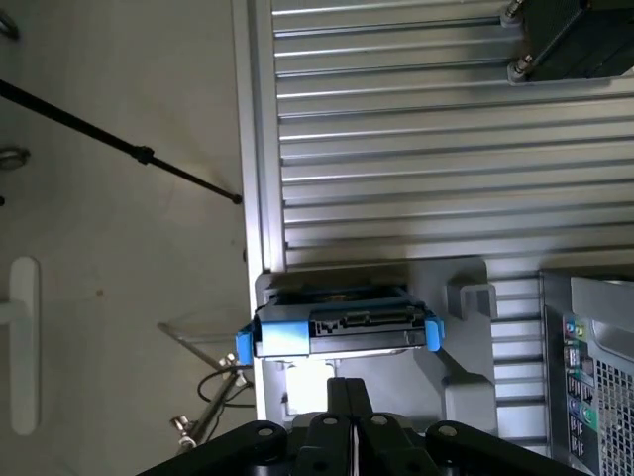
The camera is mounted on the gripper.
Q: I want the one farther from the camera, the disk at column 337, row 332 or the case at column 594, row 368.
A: case
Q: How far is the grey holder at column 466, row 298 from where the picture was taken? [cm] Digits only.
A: 35.2
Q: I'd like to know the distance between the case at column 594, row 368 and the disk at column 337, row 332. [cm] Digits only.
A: 23.3
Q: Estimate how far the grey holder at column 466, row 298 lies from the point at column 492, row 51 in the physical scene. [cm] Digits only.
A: 23.3
